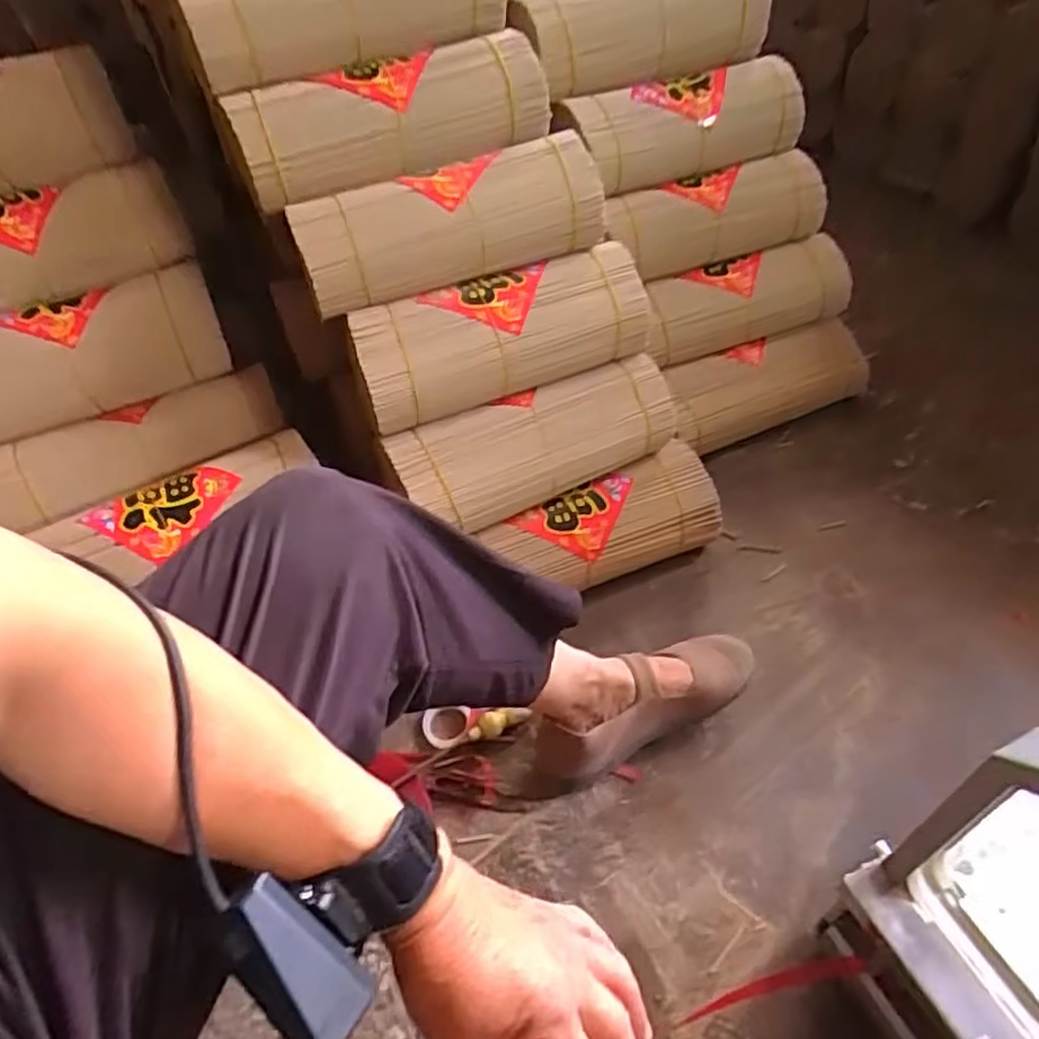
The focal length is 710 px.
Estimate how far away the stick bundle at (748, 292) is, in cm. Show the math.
Edge pixels: (651, 331), (850, 271)
True span ≈ 28.7 cm
Span in the image = √((850 - 651)² + (331 - 271)²) = 208 px
Depth = focal length × true span / span in the image = 710 × 28.7 / 208 = 98.0 cm
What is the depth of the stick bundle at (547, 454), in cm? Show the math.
Edge pixels: (405, 493), (674, 406)
True span ≈ 31.0 cm
Span in the image = √((674 - 405)² + (493 - 406)²) = 283 px
Depth = focal length × true span / span in the image = 710 × 31.0 / 283 = 77.8 cm
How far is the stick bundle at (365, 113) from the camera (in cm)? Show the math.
Edge pixels: (243, 155), (545, 77)
True span ≈ 32.2 cm
Span in the image = √((545 - 243)² + (155 - 77)²) = 312 px
Depth = focal length × true span / span in the image = 710 × 32.2 / 312 = 73.3 cm
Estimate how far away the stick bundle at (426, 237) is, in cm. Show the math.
Edge pixels: (304, 265), (601, 183)
True span ≈ 32.1 cm
Span in the image = √((601 - 304)² + (265 - 183)²) = 308 px
Depth = focal length × true span / span in the image = 710 × 32.1 / 308 = 74.0 cm
